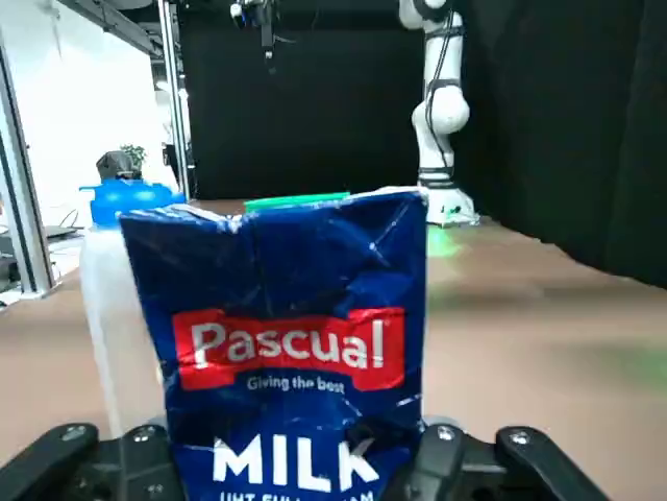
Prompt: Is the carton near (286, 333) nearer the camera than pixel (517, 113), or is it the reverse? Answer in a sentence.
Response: Pretty sure it's the carton near (286, 333).

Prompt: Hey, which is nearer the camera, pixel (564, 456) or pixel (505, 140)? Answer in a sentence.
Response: Pixel (564, 456) is closer.

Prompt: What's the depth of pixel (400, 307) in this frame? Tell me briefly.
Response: 82 millimetres, roughly.

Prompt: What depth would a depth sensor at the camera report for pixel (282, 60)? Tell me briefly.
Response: Roughly 1783 millimetres.

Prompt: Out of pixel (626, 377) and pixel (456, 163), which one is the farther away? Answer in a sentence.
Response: The farther one is pixel (456, 163).

